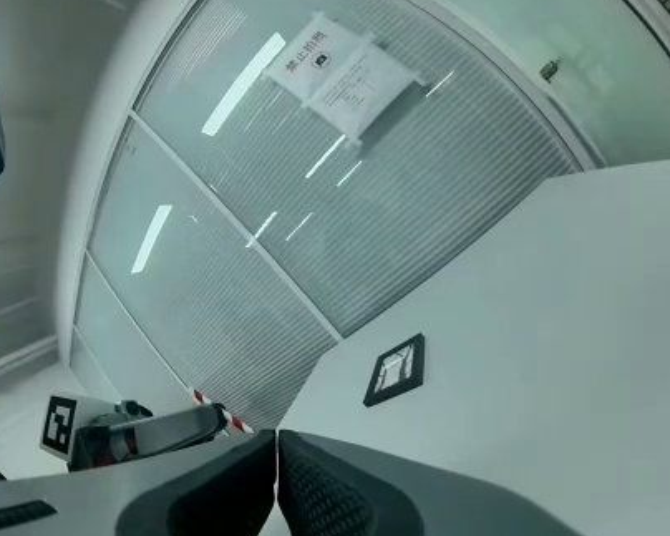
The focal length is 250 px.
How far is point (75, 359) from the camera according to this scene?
1819 millimetres

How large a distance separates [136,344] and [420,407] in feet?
6.164

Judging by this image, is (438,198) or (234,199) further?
(234,199)

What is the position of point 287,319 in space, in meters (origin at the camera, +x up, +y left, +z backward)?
(-0.220, 0.199, -1.050)

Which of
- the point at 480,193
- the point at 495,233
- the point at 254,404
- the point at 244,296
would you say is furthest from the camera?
the point at 254,404

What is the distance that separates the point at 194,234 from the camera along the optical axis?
3.560 feet

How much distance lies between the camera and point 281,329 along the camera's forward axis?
3.507 feet

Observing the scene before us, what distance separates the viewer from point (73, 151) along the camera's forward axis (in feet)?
3.912

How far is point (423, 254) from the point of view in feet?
2.925

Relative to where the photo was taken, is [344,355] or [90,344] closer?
[344,355]

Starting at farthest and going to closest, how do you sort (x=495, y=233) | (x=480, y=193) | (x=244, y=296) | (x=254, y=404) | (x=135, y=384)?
(x=135, y=384), (x=254, y=404), (x=244, y=296), (x=480, y=193), (x=495, y=233)

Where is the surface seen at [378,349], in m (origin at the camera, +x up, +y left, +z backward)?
(-0.204, -0.117, -0.631)

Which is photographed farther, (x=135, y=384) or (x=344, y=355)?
(x=135, y=384)

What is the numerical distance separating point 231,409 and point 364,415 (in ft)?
4.023

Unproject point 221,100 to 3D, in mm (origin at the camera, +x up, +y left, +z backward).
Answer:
(741, 445, -935)

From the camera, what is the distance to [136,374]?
1461mm

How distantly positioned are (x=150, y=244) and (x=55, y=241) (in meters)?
1.493

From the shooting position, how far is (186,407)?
136.6cm

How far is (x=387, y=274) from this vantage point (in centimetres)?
93.1

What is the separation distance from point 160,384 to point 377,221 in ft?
5.811

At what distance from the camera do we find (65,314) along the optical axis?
165.2 centimetres

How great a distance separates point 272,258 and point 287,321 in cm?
27.9

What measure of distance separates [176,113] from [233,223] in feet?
2.109
